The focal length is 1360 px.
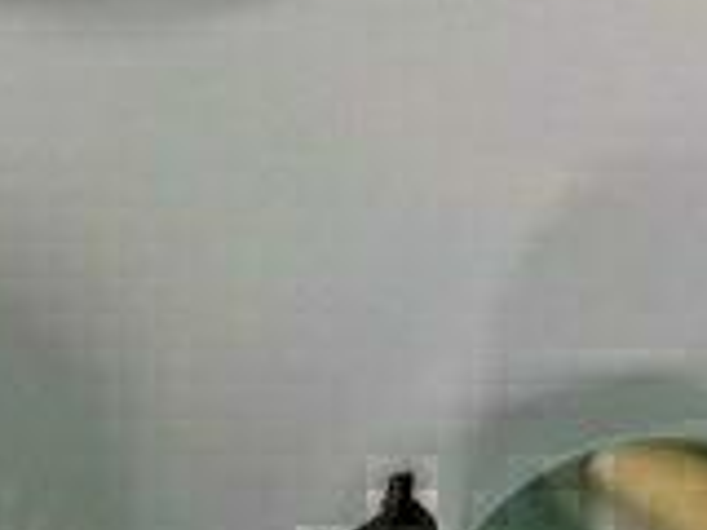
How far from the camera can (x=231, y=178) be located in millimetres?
382

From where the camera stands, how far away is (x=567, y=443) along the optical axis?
37.4cm

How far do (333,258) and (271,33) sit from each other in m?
0.064

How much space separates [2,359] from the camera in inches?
15.45

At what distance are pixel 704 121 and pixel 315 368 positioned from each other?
4.99 inches

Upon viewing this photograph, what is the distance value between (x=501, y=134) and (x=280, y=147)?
0.061m

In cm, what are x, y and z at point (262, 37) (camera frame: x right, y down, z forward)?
(-2.4, -6.2, 37.6)

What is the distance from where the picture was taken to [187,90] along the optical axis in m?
0.381

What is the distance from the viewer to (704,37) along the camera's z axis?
35.8 centimetres

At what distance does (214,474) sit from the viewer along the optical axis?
1.263 ft

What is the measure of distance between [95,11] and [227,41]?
1.48 inches

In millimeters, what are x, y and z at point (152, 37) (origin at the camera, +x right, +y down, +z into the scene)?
(-55, -62, 381)

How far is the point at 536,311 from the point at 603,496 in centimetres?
5.4

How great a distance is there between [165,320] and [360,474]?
7.0 cm

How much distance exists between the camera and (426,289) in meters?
0.375

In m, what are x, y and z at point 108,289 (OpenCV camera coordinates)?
(-0.069, 0.007, 0.390)

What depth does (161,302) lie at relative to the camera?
0.387 metres

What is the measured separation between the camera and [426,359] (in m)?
0.377
